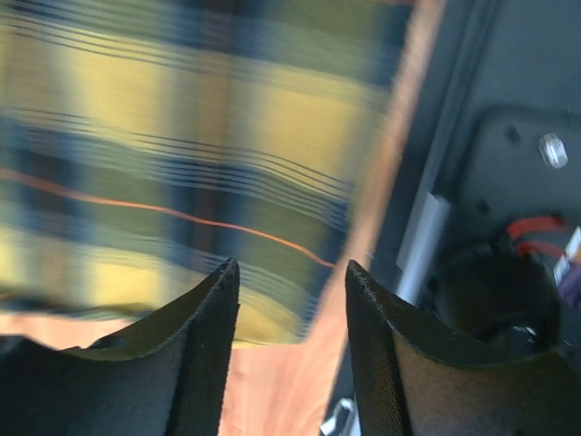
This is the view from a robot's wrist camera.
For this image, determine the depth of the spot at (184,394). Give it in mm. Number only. 73
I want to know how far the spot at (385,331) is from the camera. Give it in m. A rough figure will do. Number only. 0.08
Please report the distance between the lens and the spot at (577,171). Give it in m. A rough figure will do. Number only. 0.20
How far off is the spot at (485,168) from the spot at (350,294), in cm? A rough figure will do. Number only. 12
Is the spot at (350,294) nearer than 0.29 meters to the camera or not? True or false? True.
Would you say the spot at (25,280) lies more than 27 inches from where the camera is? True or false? False.
